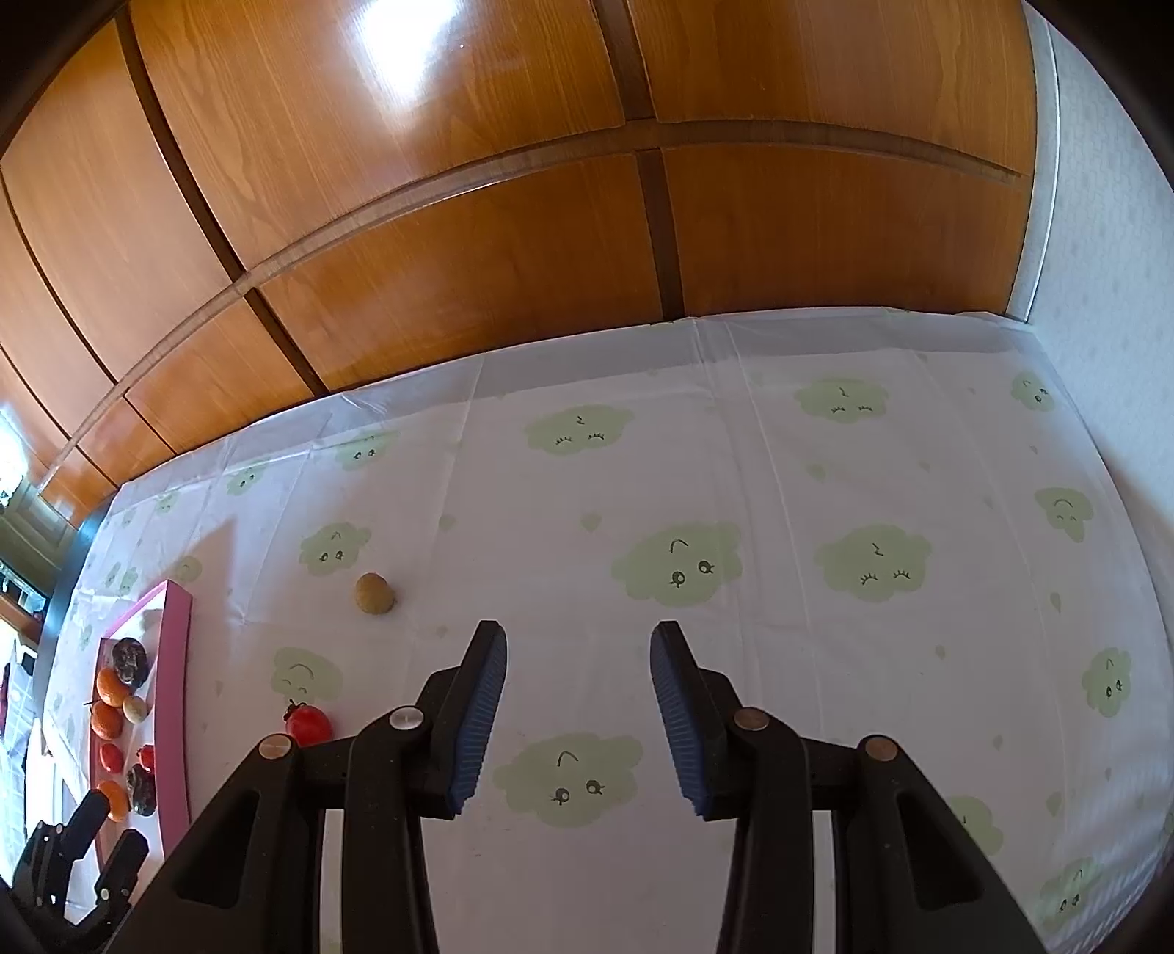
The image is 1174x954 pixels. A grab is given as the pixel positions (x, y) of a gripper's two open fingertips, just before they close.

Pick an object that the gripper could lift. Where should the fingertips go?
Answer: [[358, 627], [398, 569]]

